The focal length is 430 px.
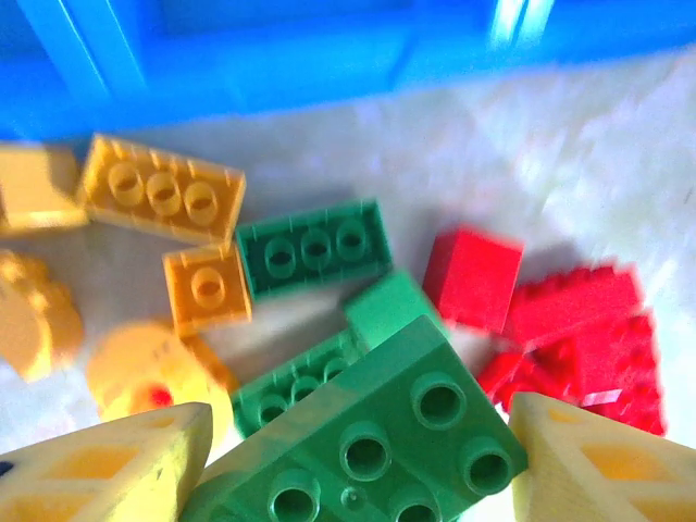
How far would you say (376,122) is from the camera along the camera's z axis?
0.22m

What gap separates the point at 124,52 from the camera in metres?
0.14

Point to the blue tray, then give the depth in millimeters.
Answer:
(326, 65), 165 millimeters

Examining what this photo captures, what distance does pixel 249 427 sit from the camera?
186 mm

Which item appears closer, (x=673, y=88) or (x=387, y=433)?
(x=387, y=433)

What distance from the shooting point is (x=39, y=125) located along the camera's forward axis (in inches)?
6.43

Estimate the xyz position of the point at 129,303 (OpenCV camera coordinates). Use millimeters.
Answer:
(-101, 20, 198)

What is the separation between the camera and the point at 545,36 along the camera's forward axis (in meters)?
0.17

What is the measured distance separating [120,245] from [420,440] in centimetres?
17.6

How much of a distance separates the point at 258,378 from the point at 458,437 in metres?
0.14

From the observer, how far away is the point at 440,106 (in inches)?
8.77

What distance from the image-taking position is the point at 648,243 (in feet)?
0.77

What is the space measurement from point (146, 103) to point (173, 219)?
47 mm

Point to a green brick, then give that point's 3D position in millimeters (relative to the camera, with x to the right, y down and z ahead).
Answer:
(381, 424), at (6, 29, 74)

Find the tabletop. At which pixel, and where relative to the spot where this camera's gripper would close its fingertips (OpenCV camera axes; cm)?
[566,163], offset (11.7, -8.2, 13.5)

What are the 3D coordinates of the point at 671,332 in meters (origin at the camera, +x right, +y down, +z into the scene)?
(0.178, 0.039, 0.233)

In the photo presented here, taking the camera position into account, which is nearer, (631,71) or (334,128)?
(334,128)

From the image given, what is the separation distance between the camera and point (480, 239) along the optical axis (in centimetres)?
18.9

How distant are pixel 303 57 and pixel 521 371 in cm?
16.6
